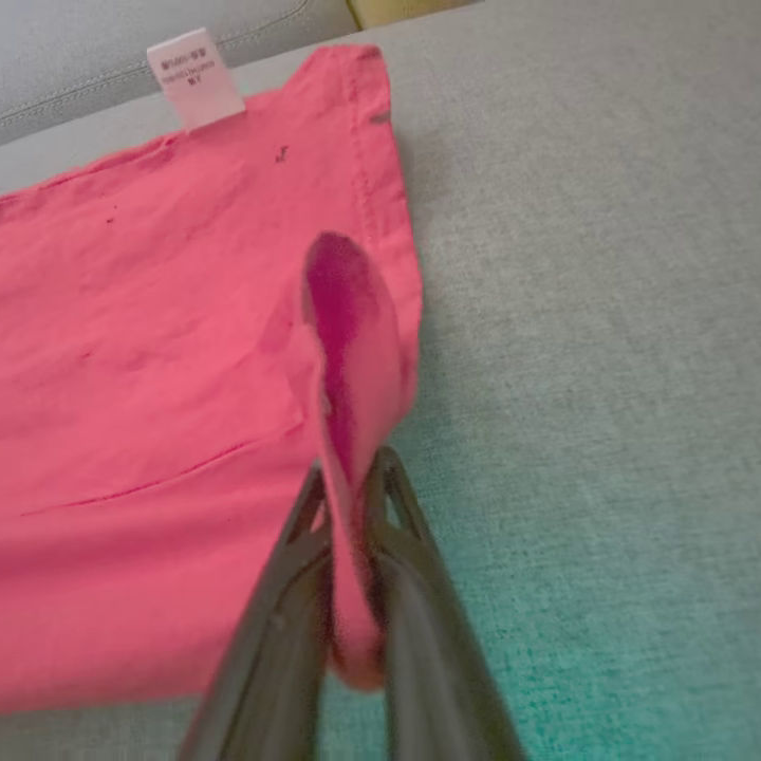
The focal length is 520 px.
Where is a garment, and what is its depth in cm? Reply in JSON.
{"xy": [8, 429], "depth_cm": 16.2}
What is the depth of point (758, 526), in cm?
11.6
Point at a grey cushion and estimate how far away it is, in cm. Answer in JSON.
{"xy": [18, 65], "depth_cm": 46.7}
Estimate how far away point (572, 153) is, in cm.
18.8
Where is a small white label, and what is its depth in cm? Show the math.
Pixel: (192, 75)
Opposite edges: (165, 94), (224, 65)
Span in the image = √((224 - 165)² + (94 - 65)²) = 66 px
True span ≈ 2.5 cm
Distance = focal length × true span / span in the image = 520 × 2.5 / 66 = 19.7 cm
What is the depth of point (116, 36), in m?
0.46
